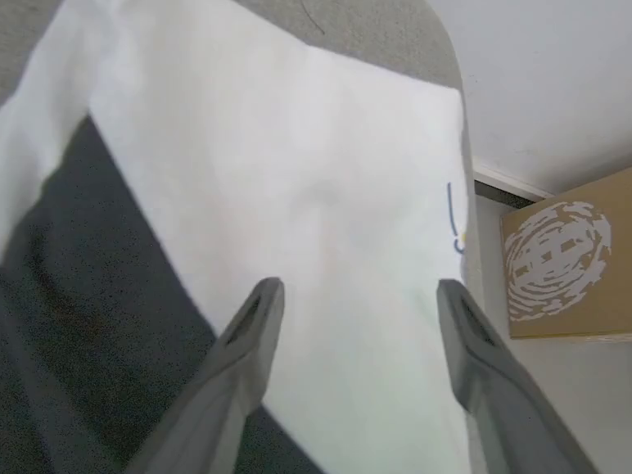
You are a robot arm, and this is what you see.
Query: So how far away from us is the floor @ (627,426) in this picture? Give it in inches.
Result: Its depth is about 29.1 in.
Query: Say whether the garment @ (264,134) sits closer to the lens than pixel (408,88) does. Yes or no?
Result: yes
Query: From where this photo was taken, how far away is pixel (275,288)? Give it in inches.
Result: 4.1 in, roughly.
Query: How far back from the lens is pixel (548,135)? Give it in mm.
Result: That's 570 mm.
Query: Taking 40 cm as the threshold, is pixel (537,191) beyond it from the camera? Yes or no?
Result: yes
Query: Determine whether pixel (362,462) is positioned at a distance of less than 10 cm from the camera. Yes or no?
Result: no
